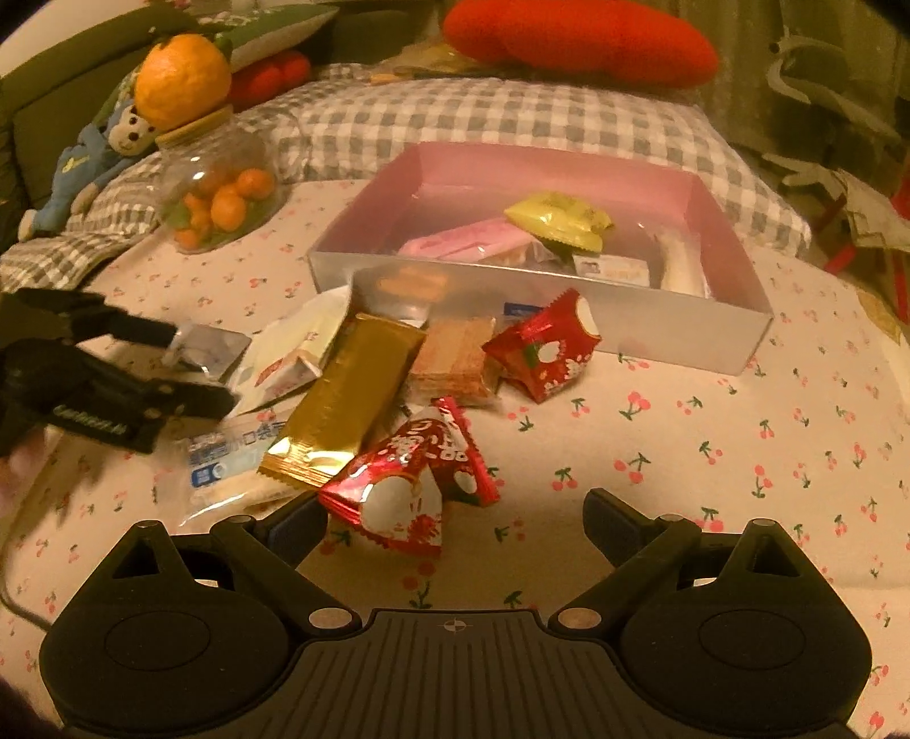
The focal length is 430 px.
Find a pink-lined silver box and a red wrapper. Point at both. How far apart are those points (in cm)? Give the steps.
Pink-lined silver box: at (441, 186), depth ≈ 35.5 cm
Red wrapper: at (541, 352), depth ≈ 16.7 cm
Offset across the image ≈ 17.9 cm
Depth offset = 35.5 - 16.7 = 18.8 cm
Straight-line distance = sqrt(offset across the image^2 + depth offset^2) = sqrt(17.9^2 + 18.8^2) = 26.0 cm
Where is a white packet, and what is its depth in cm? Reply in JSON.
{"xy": [285, 357], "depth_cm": 19.9}
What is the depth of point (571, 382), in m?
0.205
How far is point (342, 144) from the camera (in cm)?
36.9
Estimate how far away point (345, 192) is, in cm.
37.1
